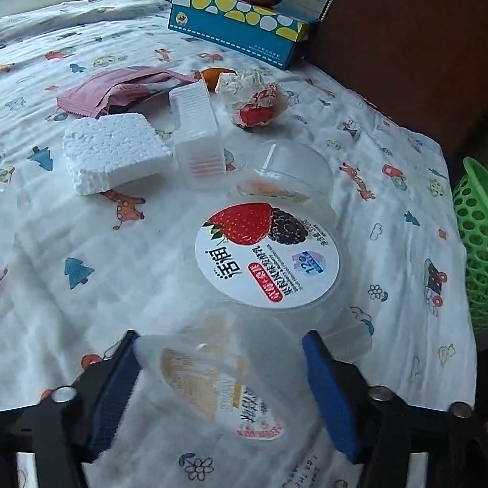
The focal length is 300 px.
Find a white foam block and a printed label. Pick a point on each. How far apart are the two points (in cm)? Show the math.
White foam block: at (113, 150), depth ≈ 16.6 cm
Printed label: at (265, 256), depth ≈ 14.5 cm
Difference in the image plane ≈ 10.8 cm
Depth difference = 16.6 - 14.5 = 2.1 cm
Distance = √(difference in the image plane² + depth difference²) = √(10.8² + 2.1²) = 11.0 cm
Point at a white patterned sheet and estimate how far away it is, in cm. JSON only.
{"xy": [167, 479], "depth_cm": 10.4}
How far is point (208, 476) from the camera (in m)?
0.109
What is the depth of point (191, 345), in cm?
9.8
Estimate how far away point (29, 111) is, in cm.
20.6
